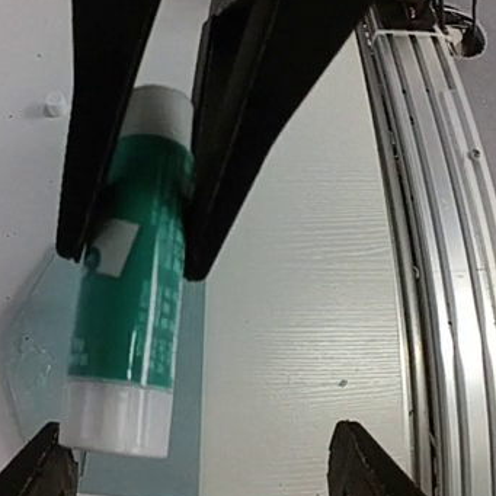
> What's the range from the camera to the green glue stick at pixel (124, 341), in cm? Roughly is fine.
8 cm
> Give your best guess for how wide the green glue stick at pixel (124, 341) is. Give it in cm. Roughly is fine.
2 cm
